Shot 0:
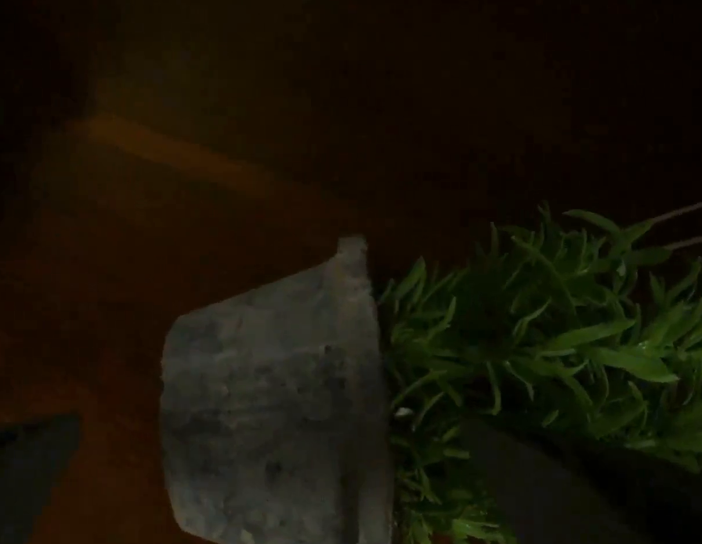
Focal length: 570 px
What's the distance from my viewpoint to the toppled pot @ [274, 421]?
12.7 centimetres
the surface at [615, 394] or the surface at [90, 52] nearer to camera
The surface at [615, 394]
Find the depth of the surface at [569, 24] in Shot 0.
19.2 centimetres
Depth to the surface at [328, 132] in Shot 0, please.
24.3 centimetres
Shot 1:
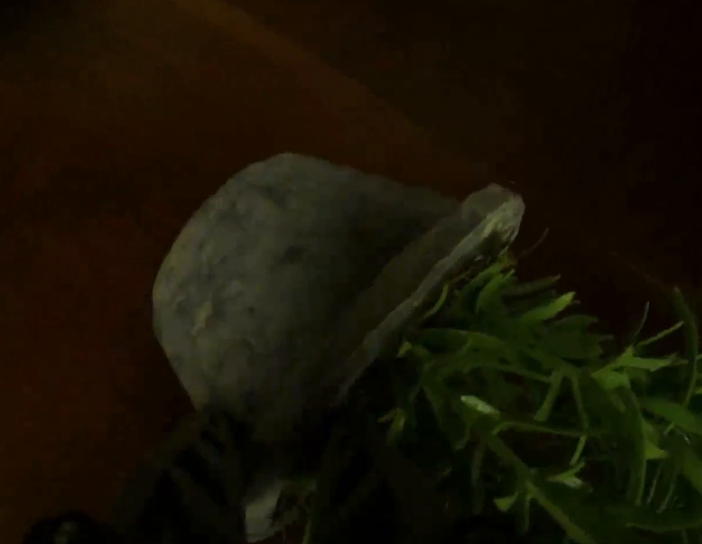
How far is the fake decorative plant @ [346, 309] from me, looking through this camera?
10.6 centimetres
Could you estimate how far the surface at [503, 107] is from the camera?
26.8 centimetres
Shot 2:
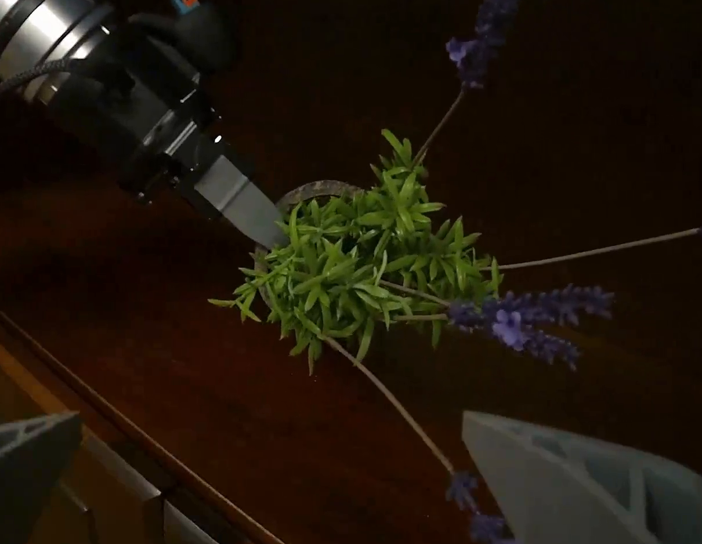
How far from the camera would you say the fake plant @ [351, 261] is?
31.6 centimetres
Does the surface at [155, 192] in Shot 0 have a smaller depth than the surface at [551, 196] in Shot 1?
Yes
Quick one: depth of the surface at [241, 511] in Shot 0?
12.8 centimetres
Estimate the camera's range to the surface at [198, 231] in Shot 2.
50.2 centimetres
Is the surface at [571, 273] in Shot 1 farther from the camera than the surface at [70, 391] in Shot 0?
Yes
